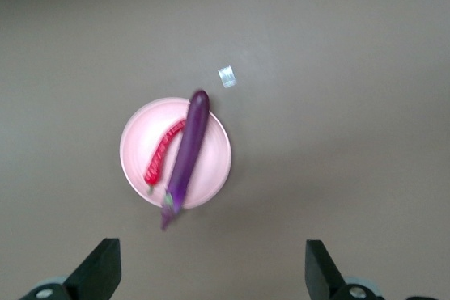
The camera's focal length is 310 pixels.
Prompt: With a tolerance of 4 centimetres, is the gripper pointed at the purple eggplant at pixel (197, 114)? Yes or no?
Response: no

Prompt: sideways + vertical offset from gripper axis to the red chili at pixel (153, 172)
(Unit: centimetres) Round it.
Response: left 13 centimetres / down 5 centimetres

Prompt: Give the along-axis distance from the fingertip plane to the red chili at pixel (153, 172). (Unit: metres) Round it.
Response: 0.39 metres

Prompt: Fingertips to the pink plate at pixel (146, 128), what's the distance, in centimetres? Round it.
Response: 44 centimetres

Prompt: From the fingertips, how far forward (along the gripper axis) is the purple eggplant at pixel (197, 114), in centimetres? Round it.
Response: 37 centimetres

